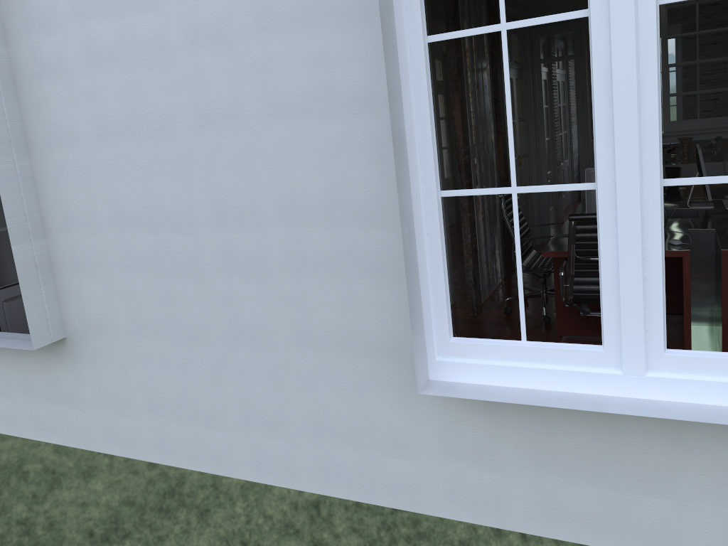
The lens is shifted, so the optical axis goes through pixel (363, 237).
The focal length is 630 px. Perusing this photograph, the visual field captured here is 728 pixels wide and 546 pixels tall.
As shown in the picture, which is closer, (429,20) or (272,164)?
(272,164)

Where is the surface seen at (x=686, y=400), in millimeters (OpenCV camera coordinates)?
(1051, 531, 2051)

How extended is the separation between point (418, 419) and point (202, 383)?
116 centimetres

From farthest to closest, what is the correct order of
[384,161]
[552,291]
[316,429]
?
[552,291]
[316,429]
[384,161]

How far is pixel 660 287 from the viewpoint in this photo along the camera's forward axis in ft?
6.65

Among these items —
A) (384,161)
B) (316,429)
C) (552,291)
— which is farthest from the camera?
(552,291)

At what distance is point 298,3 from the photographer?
2.50 meters

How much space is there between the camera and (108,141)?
10.2 ft

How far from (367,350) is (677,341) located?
104 inches

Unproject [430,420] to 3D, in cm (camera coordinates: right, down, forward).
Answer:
(28, 77, 264)

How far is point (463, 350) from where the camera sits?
2.37 metres

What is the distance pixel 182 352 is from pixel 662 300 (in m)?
2.24

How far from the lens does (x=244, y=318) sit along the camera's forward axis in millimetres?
2962

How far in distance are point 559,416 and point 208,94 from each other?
6.50ft

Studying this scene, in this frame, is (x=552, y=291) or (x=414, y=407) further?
(x=552, y=291)

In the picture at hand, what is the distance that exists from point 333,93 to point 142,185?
3.78 ft

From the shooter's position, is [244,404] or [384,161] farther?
[244,404]

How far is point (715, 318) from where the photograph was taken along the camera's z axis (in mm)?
4348

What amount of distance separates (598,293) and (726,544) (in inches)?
71.5

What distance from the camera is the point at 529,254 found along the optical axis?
5.26 metres

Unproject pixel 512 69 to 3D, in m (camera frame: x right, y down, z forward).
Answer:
(1.61, -1.82, 6.79)

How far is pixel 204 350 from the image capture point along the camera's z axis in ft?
10.2

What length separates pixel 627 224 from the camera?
202cm
